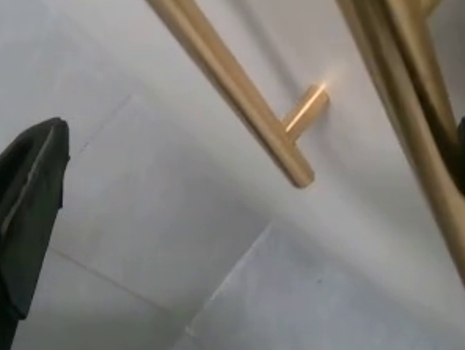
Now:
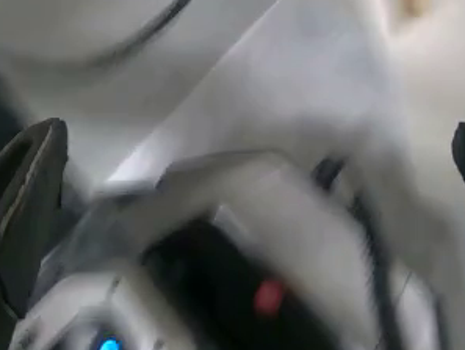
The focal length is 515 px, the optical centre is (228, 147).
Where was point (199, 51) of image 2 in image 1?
[184, 293]
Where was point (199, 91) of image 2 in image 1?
[187, 337]
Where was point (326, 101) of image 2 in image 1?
out of view
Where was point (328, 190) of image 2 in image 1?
out of view
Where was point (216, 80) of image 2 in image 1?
[206, 324]
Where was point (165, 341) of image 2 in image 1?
out of view
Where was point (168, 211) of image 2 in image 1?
out of view
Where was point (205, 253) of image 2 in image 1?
out of view
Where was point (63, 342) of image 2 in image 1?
out of view
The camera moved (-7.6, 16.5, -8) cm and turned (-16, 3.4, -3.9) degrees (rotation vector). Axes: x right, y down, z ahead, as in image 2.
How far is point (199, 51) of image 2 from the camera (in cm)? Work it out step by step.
Same point in image 1: (184, 293)
Lens distortion: small
Corrected for the turn = (184, 293) rotated by (16, -3.4, 3.9) degrees = (150, 142)
Disparity in y = 142 − 51 = 91 px
Pixels from centre = 142 − 147 = -5 px
Depth = (focal length × move down − pixels from centre × move ahead) ÷ disparity = (515 × 16.5 − (-5) × (-8)) ÷ 91 = (8497.5 − 40) ÷ 91 = 8457.5 ÷ 91 = 92.9 cm
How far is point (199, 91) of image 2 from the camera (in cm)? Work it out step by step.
Same point in image 1: (187, 337)
Lens distortion: small
Corrected for the turn = (187, 337) rotated by (16, -3.4, 3.9) degrees = (152, 182)
Disparity in y = 182 − 91 = 91 px
Pixels from centre = 182 − 147 = 35 px
Depth = (focal length × move down − pixels from centre × move ahead) ÷ disparity = (515 × 16.5 − 35 × (-8)) ÷ 91 = (8497.5 − (-280)) ÷ 91 = 8777.5 ÷ 91 = 96.5 cm
